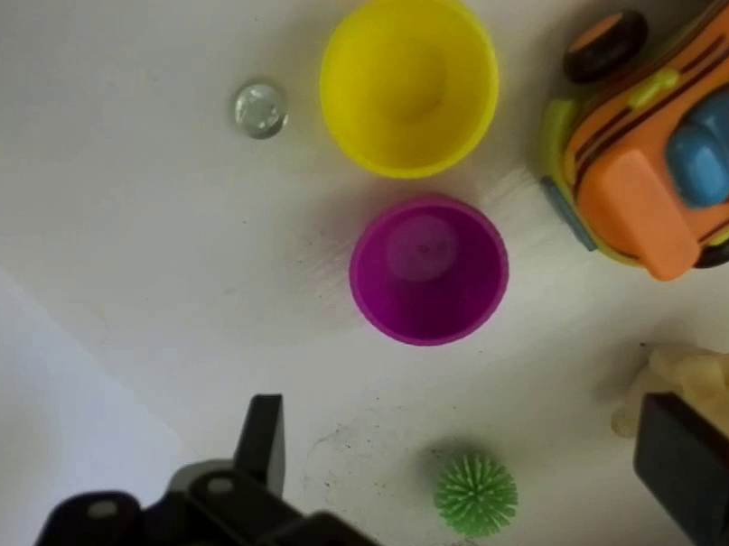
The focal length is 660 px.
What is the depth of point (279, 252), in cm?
29.0
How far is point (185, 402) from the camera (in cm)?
32.7
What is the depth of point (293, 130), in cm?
26.6
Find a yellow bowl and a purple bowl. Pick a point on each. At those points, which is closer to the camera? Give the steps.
Yellow bowl: pixel (409, 87), depth ≈ 25.3 cm
Purple bowl: pixel (429, 272), depth ≈ 29.1 cm
Comparison: 25.3 < 29.1
Closer: yellow bowl
